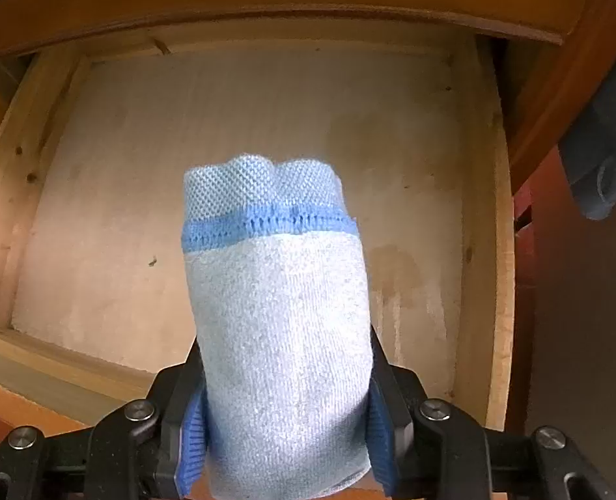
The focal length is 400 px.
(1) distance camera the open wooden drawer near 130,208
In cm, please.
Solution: 29.7 centimetres
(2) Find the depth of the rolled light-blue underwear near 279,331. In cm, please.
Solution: 8.6 centimetres
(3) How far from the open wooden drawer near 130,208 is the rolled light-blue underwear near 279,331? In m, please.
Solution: 0.256 metres
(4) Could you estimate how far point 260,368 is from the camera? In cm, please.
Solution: 8.5 centimetres
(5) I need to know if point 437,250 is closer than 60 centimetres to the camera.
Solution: Yes
